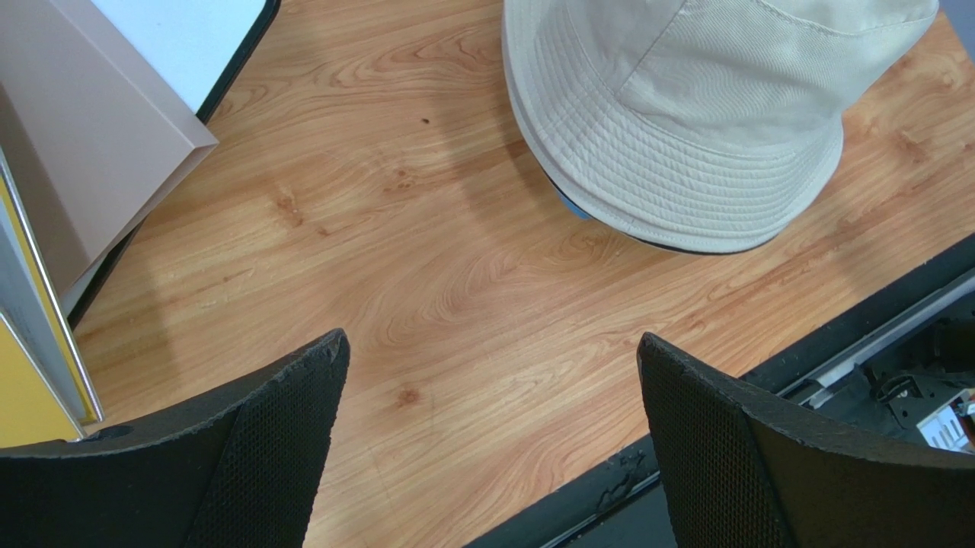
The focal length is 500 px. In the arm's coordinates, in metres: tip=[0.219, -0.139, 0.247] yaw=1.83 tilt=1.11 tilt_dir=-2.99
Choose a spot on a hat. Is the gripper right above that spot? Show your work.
Hat: at (682, 96)
Where the gripper would land: (427, 370)
Error right in the picture ≈ 0.116 m
Error up in the picture ≈ 0.141 m
Picture right, in the arm's axes = (cos(yaw), sin(yaw)) = (cos(1.83), sin(1.83)) = (-0.256, 0.967)
Picture up, in the arm's axes = (-sin(yaw), cos(yaw)) = (-0.967, -0.256)
Move = error right × picture right + error up × picture up = 0.116 × (-0.256, 0.967) + 0.141 × (-0.967, -0.256) = (-0.166, 0.076) m
Target = tip + move = (0.219, -0.139) + (-0.166, 0.076) = (0.053, -0.063) m
Distance to move = √((-0.166)² + 0.076²) = 0.183 m
Lined up (within 0.02 m)? 0.183 ≥ 0.02, so no
